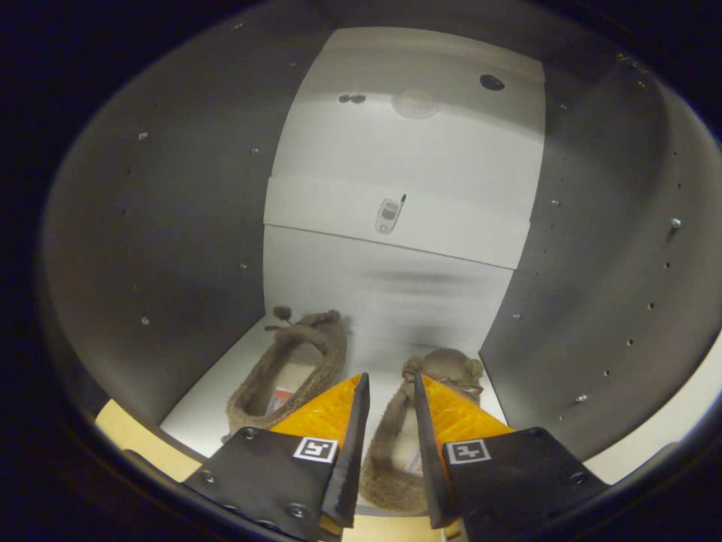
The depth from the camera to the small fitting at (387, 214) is 287 millimeters.
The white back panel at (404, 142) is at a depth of 257 millimeters.
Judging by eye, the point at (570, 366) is 130 millimeters from the camera.
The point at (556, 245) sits 189 millimeters from the camera.
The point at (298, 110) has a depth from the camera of 262 millimeters.
